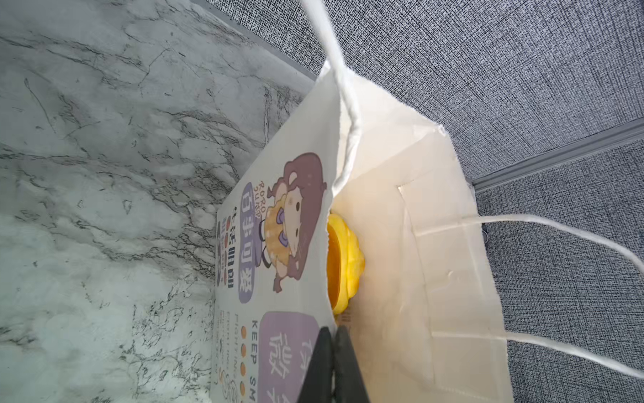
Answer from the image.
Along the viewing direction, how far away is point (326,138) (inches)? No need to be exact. That's 4 in.
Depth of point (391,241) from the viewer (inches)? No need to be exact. Point (391,241) sits about 7 in away.
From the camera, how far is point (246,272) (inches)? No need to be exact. Looks like 7 in.
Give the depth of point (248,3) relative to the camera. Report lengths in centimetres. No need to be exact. Somewhere near 44 cm.
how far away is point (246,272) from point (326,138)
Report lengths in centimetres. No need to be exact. I'd say 12 cm.
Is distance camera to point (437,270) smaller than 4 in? Nope.
